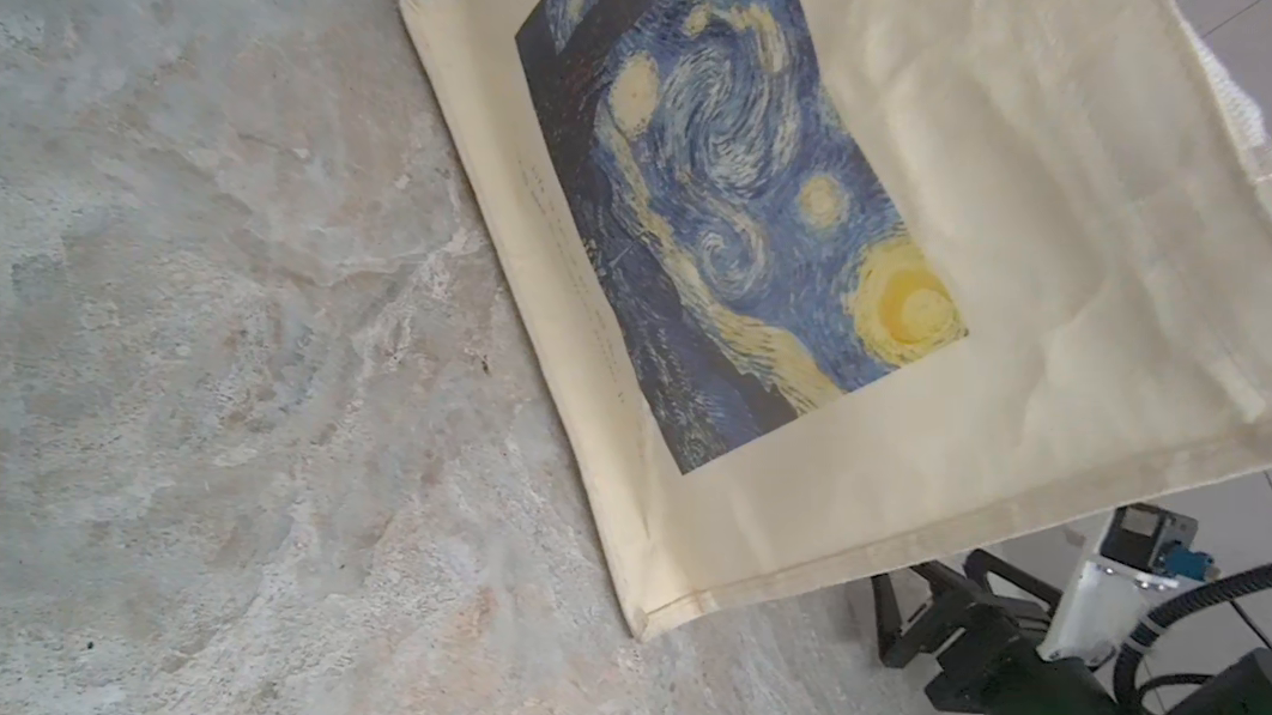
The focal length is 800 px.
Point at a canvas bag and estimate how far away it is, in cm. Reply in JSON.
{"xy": [925, 284], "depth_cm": 26.6}
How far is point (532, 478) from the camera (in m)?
0.393
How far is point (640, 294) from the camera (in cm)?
35.7
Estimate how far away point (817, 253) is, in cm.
29.1
